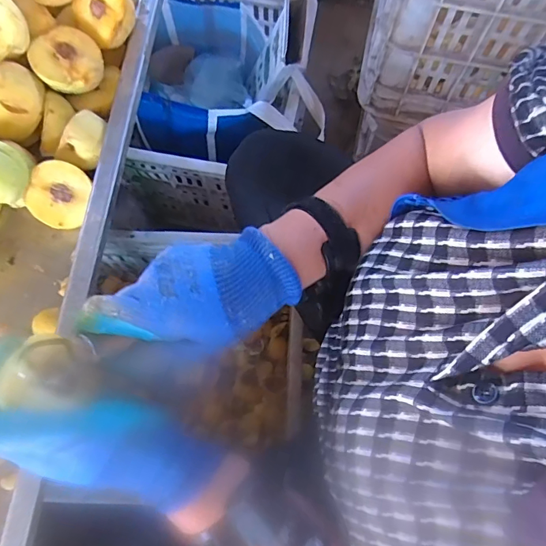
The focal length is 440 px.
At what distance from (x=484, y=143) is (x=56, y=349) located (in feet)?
1.05

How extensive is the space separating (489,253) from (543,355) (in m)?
0.06

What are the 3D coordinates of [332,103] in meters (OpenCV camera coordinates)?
(0.145, -0.392, 1.049)

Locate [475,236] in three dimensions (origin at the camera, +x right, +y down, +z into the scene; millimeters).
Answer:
(118, -20, 250)

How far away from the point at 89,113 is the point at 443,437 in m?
0.47

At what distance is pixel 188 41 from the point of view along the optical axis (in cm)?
85.3

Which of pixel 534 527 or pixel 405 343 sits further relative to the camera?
pixel 405 343

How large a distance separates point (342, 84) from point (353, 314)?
2.884 feet

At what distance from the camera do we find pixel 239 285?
1.052ft

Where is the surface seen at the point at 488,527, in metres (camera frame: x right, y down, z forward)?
(0.101, 0.119, 0.192)

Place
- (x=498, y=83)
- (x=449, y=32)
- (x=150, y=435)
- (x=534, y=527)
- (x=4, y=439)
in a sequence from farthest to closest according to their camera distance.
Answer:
(x=498, y=83) > (x=449, y=32) > (x=150, y=435) > (x=4, y=439) > (x=534, y=527)

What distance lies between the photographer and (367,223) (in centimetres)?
36.1

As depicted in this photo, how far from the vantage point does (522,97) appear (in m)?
0.27

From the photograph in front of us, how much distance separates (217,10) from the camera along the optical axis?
29.81 inches

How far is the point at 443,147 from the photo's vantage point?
1.152 ft

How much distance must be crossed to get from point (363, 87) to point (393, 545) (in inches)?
24.94

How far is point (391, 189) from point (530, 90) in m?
0.12

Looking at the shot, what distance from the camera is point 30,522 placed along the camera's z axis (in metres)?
0.37

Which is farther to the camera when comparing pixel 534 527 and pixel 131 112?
pixel 131 112

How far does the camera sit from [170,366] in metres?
0.30

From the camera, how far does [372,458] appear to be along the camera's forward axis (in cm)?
25.4

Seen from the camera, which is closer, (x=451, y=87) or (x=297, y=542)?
(x=297, y=542)

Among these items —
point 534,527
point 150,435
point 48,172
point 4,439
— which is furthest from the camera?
point 48,172
